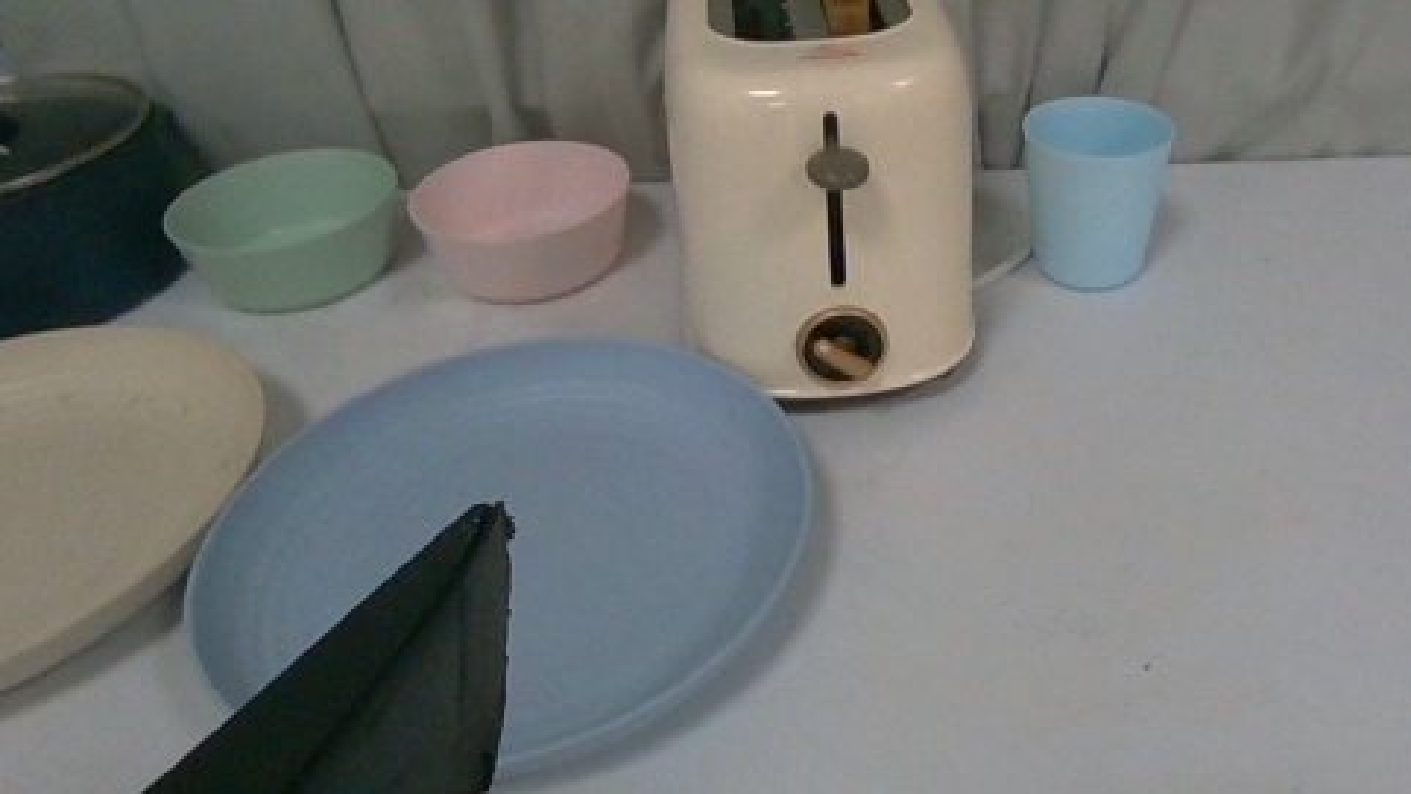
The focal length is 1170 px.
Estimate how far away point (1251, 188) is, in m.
0.70
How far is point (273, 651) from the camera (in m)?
0.41
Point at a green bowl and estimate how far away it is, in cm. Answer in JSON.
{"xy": [305, 247], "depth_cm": 59.6}
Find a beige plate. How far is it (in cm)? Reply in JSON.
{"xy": [71, 455], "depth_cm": 51.3}
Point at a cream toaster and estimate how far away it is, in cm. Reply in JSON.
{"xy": [821, 147], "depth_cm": 46.6}
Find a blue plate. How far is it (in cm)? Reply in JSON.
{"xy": [651, 476], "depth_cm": 49.2}
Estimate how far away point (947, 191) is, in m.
0.50
